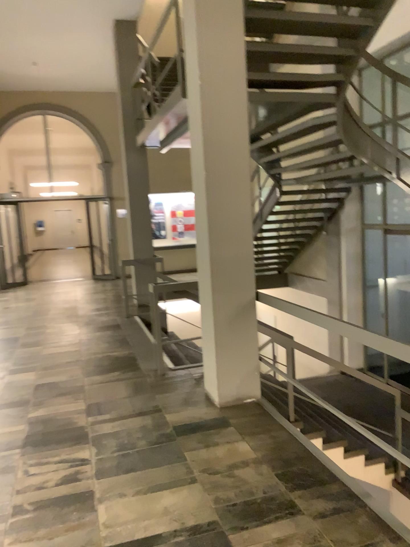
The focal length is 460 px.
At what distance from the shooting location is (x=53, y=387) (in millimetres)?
4289

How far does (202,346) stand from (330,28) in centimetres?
312

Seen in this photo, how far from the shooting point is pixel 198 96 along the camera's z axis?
134 inches

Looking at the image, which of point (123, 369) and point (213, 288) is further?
point (123, 369)

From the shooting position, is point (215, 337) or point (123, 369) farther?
point (123, 369)

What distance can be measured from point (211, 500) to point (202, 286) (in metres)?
1.61

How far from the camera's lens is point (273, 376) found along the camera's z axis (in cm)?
364

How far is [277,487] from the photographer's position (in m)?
2.53

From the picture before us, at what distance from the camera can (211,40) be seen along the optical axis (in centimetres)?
336

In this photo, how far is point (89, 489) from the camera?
262 cm

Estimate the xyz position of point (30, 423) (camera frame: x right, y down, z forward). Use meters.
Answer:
(-1.36, 1.21, 3.57)

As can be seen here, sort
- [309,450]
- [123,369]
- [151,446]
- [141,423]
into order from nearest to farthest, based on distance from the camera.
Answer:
[309,450] → [151,446] → [141,423] → [123,369]

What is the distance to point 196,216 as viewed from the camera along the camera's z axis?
350 centimetres

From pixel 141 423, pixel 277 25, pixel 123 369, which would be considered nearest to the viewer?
pixel 141 423

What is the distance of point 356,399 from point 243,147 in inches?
78.0

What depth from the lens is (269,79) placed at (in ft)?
14.7

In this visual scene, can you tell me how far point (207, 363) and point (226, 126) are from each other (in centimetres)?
187

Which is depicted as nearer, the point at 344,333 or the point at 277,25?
the point at 344,333

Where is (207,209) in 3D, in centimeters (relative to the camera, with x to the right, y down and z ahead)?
(2, -45, 358)

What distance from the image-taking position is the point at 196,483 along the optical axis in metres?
2.63

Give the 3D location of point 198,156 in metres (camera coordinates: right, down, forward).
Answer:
(-0.04, -0.84, 3.45)

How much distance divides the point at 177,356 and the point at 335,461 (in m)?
2.30

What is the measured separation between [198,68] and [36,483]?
2.98 meters
